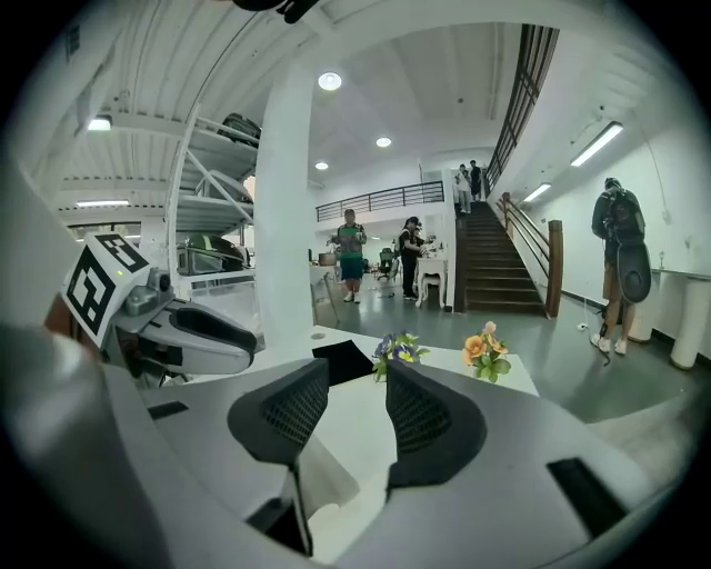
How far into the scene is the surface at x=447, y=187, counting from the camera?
Close to 204.5 cm.
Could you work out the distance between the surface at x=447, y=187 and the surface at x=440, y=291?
roughly 152.9 cm
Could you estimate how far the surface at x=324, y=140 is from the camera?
The camera is 486.5 cm from the surface at x=324, y=140.
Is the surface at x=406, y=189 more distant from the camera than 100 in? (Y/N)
Y
